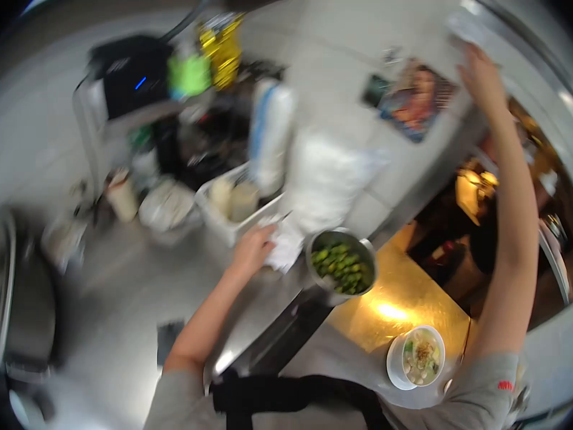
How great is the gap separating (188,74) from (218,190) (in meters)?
0.296

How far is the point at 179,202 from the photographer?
590 millimetres

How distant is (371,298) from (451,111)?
569 mm

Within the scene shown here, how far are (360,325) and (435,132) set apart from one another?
52.2 cm

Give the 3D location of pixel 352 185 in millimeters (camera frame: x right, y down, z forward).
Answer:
(154, -70, 500)

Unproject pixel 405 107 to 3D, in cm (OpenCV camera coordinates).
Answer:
(25.8, -23.7, 38.9)

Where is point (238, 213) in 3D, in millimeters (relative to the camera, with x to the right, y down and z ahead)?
(-128, -4, 575)

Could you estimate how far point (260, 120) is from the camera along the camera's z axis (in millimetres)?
497

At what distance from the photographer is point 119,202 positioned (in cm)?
52.3

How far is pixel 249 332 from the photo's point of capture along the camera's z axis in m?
0.483

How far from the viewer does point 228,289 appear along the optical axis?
14.54 inches

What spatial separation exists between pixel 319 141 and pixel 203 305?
15.42 inches

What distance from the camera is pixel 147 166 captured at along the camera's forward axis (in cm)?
62.4

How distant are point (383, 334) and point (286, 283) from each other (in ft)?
1.100

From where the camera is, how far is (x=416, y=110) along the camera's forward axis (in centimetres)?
37.5

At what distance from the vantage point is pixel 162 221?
0.537 metres

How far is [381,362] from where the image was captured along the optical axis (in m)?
0.466
